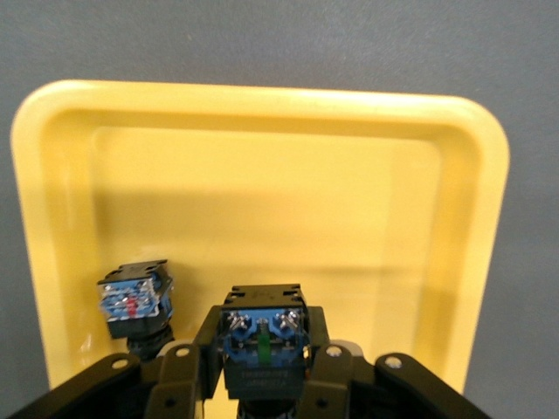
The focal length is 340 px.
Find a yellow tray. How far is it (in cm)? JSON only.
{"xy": [358, 196], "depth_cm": 21.5}
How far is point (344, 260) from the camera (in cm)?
22.6
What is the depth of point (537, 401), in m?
0.25
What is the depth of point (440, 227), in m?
0.22
